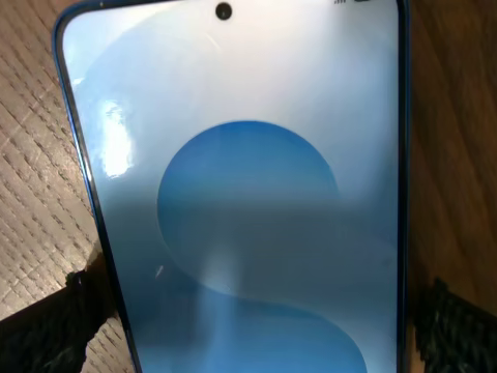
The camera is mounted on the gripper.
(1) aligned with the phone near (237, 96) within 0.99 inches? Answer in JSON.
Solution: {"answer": false}
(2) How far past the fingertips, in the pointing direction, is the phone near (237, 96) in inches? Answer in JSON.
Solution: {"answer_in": 0.2}
